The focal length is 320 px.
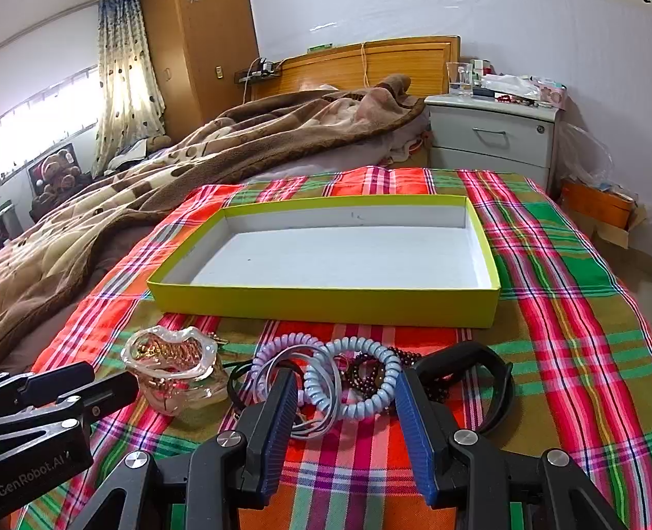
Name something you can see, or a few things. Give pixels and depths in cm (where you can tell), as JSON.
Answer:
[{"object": "black band", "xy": [480, 365]}, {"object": "yellow-walled box", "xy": [326, 306], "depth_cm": 21.1}]

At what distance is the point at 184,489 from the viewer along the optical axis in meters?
0.059

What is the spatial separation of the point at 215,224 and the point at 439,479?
0.345m

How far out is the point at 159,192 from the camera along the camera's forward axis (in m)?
0.604

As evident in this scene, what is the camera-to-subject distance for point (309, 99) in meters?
1.370

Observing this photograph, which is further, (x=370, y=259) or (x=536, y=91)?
(x=536, y=91)

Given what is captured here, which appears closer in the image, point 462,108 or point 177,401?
point 177,401

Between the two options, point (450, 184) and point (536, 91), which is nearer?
point (450, 184)

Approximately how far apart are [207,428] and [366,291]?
0.422ft

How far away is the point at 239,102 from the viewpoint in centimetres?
192.3

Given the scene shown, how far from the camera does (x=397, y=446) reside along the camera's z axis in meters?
0.136

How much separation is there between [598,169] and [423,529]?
3.968 ft

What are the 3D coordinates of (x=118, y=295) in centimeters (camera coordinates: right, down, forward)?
(-24.0, 2.8, 30.7)

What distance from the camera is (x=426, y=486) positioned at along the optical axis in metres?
0.061

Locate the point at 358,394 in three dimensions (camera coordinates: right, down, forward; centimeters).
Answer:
(1.8, 7.4, 17.0)

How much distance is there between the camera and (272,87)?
183.3 cm

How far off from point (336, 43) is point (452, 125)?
3.567ft

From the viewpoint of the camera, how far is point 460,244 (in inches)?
10.89
